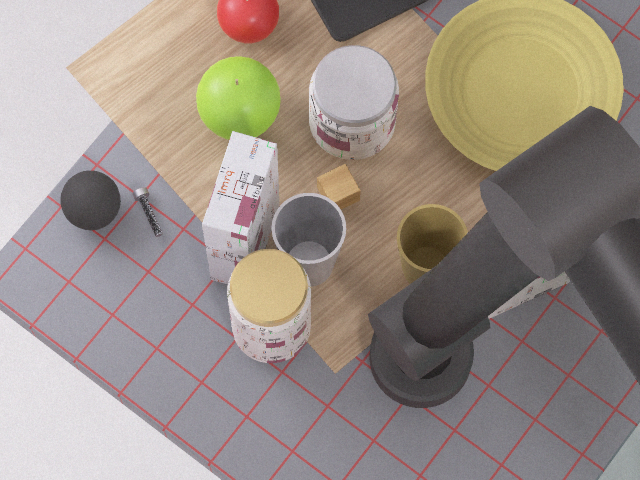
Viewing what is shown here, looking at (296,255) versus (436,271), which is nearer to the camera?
(436,271)

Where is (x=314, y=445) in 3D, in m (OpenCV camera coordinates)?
(-0.005, 0.190, 1.811)

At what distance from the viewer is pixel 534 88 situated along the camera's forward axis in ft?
6.28

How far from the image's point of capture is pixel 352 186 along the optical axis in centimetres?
185.4

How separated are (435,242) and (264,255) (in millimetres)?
206

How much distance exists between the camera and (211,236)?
1.72 m

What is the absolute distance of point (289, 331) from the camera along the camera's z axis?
173.5 centimetres

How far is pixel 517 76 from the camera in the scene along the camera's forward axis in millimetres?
1918

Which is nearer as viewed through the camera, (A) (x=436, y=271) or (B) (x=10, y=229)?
(A) (x=436, y=271)

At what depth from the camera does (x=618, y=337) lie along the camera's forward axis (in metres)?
1.18

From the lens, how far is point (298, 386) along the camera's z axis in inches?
71.96

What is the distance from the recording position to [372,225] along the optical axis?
1875mm

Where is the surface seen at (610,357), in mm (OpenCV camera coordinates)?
(273, 110, 1838)

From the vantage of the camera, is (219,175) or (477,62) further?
(477,62)

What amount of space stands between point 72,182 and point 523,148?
43.4 centimetres

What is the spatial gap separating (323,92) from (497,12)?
22.4cm

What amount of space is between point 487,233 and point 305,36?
69.5cm
